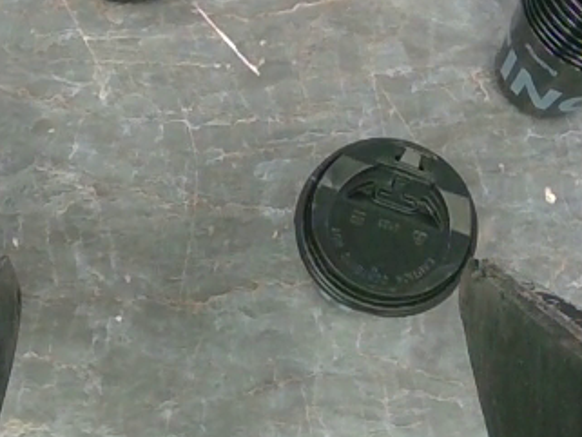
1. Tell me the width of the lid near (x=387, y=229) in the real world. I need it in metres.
About 0.086 meters.
